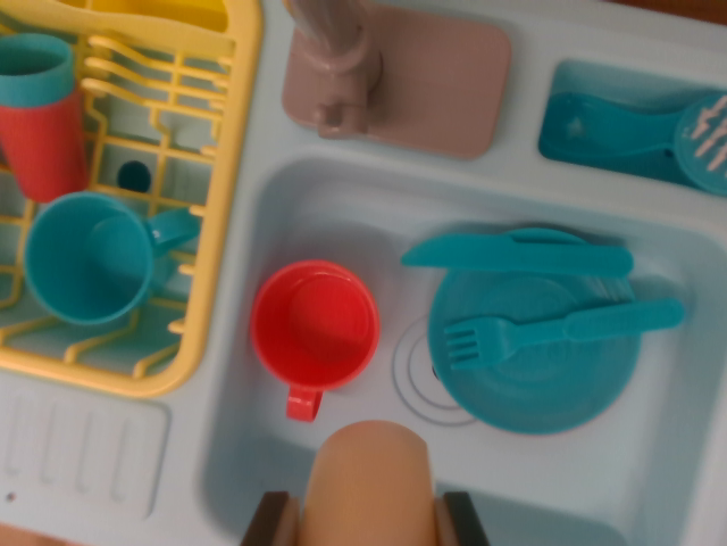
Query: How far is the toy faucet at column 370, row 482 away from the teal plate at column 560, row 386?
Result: 8.4 inches
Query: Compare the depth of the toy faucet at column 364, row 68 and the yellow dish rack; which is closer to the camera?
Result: the toy faucet
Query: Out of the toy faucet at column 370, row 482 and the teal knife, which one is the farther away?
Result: the teal knife
